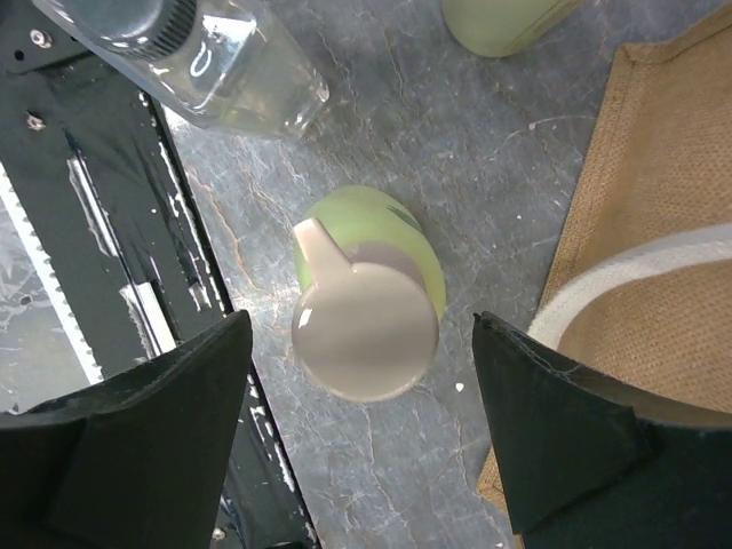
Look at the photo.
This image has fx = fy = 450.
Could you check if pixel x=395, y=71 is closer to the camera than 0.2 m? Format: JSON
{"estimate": false}
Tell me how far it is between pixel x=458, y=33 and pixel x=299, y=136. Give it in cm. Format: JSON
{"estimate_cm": 11.9}
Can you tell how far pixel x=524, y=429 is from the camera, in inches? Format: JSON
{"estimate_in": 4.0}
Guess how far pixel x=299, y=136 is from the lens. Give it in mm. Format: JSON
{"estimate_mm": 296}
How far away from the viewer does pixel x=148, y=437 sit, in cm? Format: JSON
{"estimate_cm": 7.8}
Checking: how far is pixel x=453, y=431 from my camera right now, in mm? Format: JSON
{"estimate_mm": 357}
